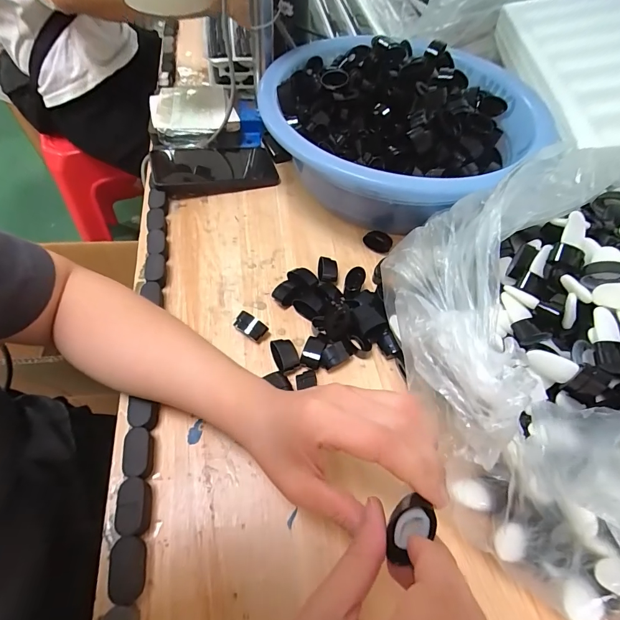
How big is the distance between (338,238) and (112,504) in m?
0.354

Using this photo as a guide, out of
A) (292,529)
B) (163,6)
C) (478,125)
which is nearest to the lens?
(292,529)

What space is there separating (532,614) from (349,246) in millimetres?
367

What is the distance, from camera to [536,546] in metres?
0.220

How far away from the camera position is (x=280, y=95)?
439mm

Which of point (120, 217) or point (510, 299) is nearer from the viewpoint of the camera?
point (510, 299)

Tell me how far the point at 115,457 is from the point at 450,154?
0.485 metres

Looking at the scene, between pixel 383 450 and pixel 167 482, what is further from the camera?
pixel 167 482

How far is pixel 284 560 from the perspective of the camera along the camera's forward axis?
26.0cm

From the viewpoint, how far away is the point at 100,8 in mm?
518

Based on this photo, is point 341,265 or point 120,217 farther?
point 120,217

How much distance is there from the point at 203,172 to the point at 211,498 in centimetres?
43.4

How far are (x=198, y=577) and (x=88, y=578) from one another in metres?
0.111

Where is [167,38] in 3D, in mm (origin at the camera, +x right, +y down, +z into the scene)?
(-283, -539, 720)

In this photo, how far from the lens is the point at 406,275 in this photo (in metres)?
0.279

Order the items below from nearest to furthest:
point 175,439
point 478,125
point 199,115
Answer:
1. point 175,439
2. point 478,125
3. point 199,115

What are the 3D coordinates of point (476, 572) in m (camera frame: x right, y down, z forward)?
(0.123, 0.194, 0.268)

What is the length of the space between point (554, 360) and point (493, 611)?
0.607 feet

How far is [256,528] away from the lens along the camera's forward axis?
271 millimetres

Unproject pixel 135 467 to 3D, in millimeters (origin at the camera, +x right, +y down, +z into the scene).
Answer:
(-132, 119, 273)

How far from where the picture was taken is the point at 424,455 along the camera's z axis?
18.0cm

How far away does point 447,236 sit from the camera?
280mm

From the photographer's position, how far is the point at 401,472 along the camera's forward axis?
0.177 metres
